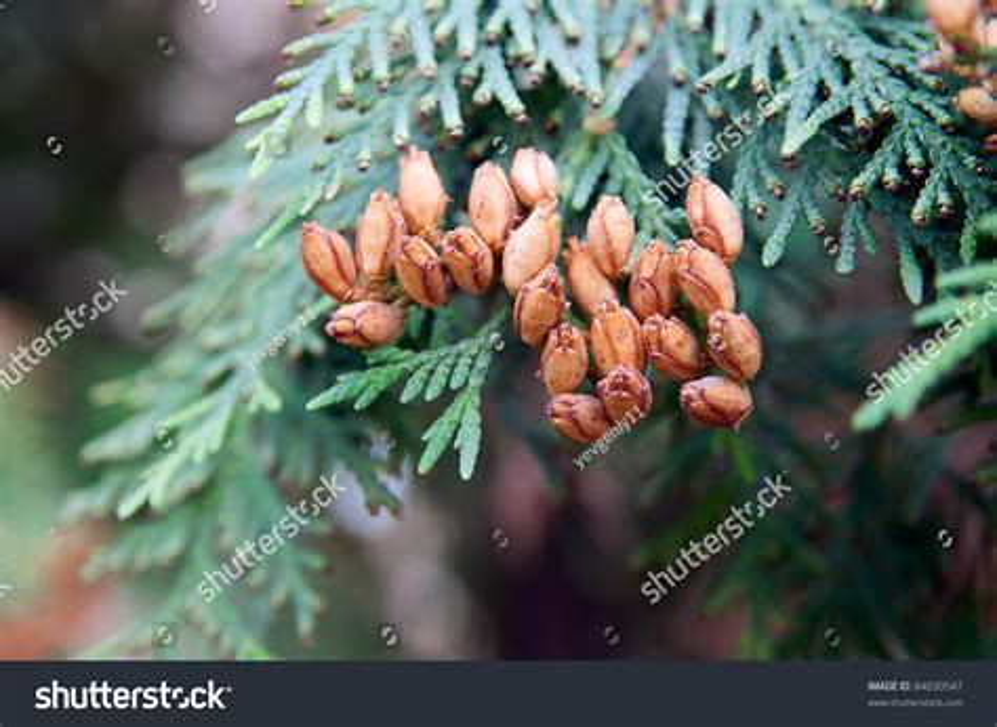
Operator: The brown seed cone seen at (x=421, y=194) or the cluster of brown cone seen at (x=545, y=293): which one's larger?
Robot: the cluster of brown cone
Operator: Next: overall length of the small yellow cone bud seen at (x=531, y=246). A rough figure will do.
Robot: 1 cm
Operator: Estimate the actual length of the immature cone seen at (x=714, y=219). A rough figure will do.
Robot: 1 cm
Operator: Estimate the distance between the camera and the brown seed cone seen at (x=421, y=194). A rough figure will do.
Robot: 22 cm
